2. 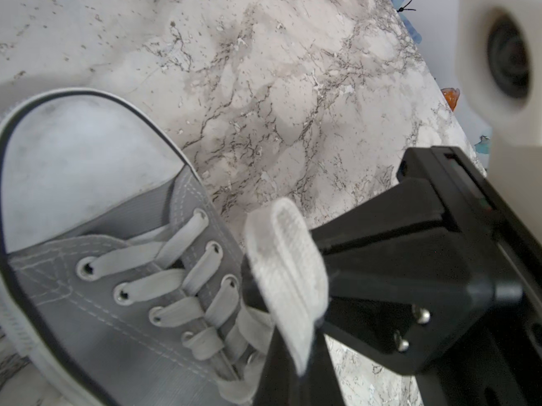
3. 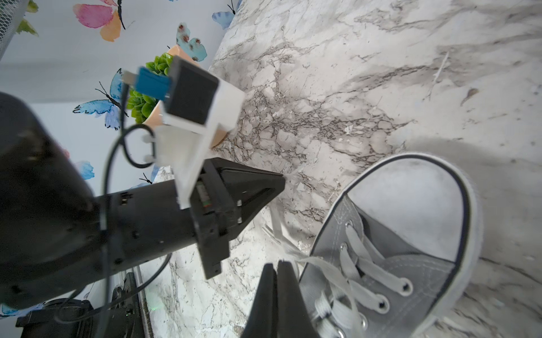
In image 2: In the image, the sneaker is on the left.
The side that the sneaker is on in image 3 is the right.
